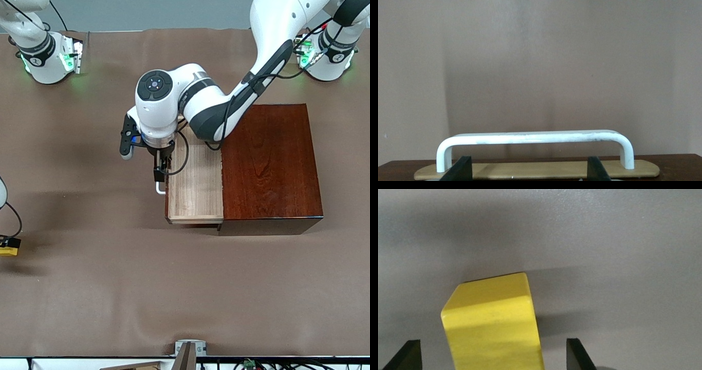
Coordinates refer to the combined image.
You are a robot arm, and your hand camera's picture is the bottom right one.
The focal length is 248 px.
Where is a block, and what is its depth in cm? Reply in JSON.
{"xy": [495, 331], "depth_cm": 13.6}
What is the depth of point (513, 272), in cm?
18.1
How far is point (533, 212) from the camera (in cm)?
17.2
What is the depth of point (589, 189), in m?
0.169
